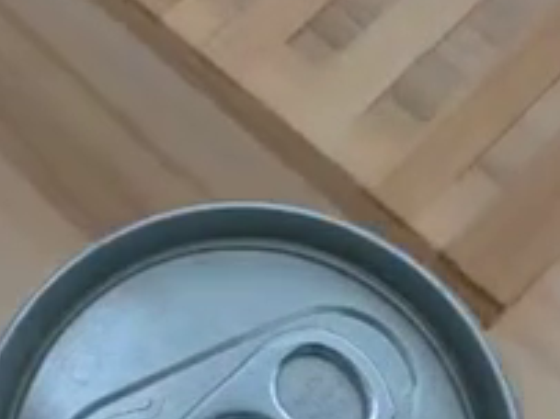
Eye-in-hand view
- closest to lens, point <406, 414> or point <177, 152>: point <406, 414>
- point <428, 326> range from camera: 3.9 in
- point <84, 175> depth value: 15.4 in
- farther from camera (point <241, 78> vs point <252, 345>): point <241, 78>
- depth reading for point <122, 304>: 3.8 in
